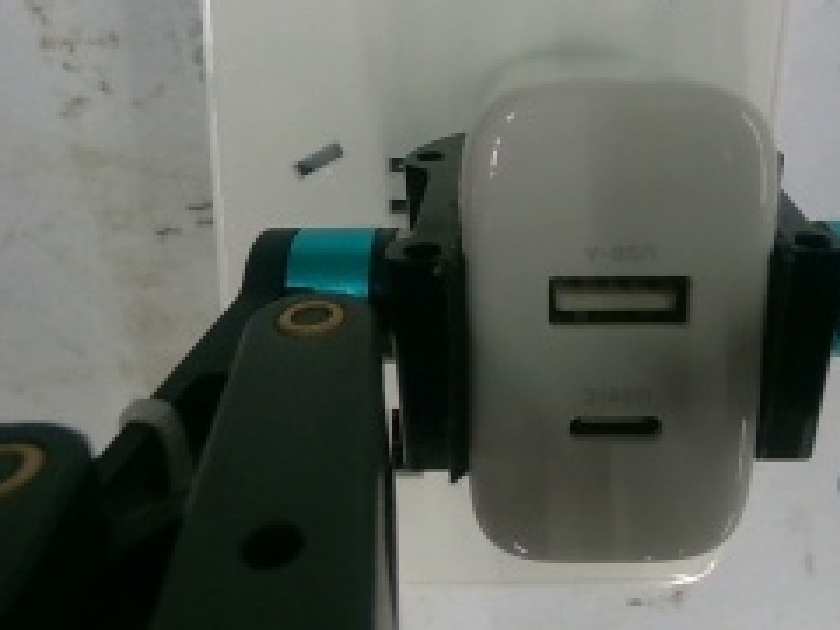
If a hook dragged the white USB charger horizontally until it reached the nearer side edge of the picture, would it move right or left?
right
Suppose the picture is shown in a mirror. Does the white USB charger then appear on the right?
no
